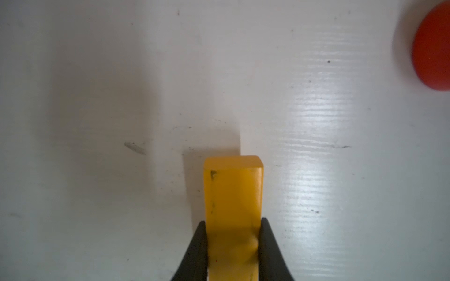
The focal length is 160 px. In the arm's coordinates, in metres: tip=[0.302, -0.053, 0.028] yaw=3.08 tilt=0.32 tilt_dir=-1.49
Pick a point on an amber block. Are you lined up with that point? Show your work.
Amber block: pixel (233, 192)
Going straight down, the gripper lands at: (228, 228)
Gap right in the image: about 0.002 m
Gap up in the image: about 0.028 m
Image right, in the arm's axes = (cos(yaw), sin(yaw)) = (cos(3.08), sin(3.08)) = (-0.998, 0.062)
Image up, in the arm's axes = (-sin(yaw), cos(yaw)) = (-0.062, -0.998)
Move = gap right * image right + gap up * image up = 0.002 * (-0.998, 0.062) + 0.028 * (-0.062, -0.998) = (-0.004, -0.028) m
New position = tip + move = (0.302, -0.053) + (-0.004, -0.028) = (0.298, -0.081) m
Length of the move = sqrt((-0.004)^2 + (-0.028)^2) = 0.028 m
Lined up (within 0.02 m)? 0.028 >= 0.02, so no
